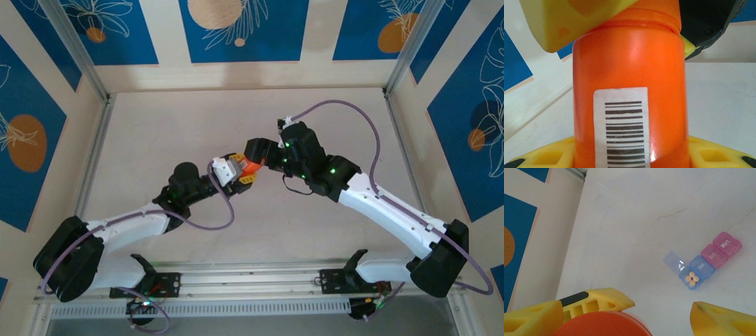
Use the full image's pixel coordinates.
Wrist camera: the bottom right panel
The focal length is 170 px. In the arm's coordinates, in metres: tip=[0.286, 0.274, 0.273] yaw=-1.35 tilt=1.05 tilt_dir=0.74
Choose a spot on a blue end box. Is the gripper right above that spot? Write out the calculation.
Blue end box: at (700, 267)
Spot straight below the gripper: (627, 309)
Error right in the picture ≈ -0.028 m (measured in the arm's xy plane; from this camera angle, the point appears right of the landing spot)
Error up in the picture ≈ 0.079 m
Picture right, in the arm's axes = (cos(yaw), sin(yaw)) = (cos(-1.35), sin(-1.35)) = (0.219, -0.976)
Picture up, in the arm's axes = (-sin(yaw), cos(yaw)) = (0.976, 0.219)
Move = error right × picture right + error up × picture up = -0.028 × (0.219, -0.976) + 0.079 × (0.976, 0.219) = (0.071, 0.045) m
Goal = tip + move = (0.286, 0.274) + (0.071, 0.045) = (0.357, 0.319) m
Distance to move = √(0.071² + 0.045²) = 0.084 m
Lined up (within 0.02 m)? 0.084 ≥ 0.02, so no
